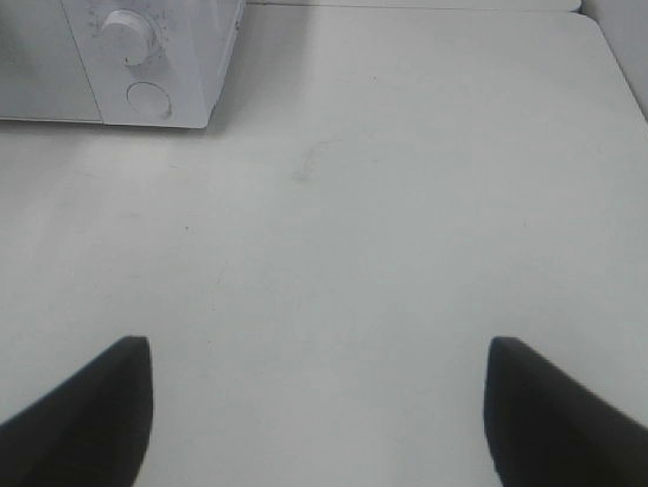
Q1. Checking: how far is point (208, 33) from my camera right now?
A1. Approximately 49.4 centimeters

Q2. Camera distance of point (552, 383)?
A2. Approximately 9.8 centimeters

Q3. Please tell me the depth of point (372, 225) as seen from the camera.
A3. Approximately 46.8 centimeters

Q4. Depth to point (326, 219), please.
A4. Approximately 47.2 centimeters

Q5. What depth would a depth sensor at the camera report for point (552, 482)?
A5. Approximately 9.4 centimeters

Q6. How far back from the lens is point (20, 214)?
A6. Approximately 47.2 centimeters

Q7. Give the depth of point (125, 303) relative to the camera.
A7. Approximately 41.9 centimeters

